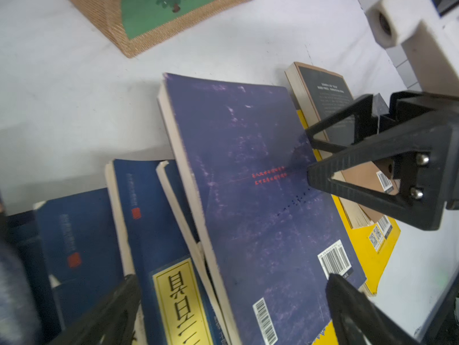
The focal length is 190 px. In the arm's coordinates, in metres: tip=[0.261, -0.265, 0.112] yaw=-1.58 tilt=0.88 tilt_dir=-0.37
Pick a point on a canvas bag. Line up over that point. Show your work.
Canvas bag: pixel (151, 26)
Going straight down, the gripper lands at: (208, 274)
Offset right in the image: about -0.059 m
Offset up in the image: about 0.223 m
Image right, in the arm's axes = (cos(yaw), sin(yaw)) = (cos(-1.58), sin(-1.58)) = (-0.009, -1.000)
Image up, in the arm's axes = (-sin(yaw), cos(yaw)) = (1.000, -0.009)
Move = offset right * image right + offset up * image up = -0.059 * (-0.009, -1.000) + 0.223 * (1.000, -0.009) = (0.224, 0.057) m
New position = tip + move = (0.261, -0.265) + (0.224, 0.057) = (0.485, -0.208) m
Length of the move = sqrt(0.224^2 + 0.057^2) = 0.231 m
Lined up before the move (within 0.02 m)? 0.231 >= 0.02, so no
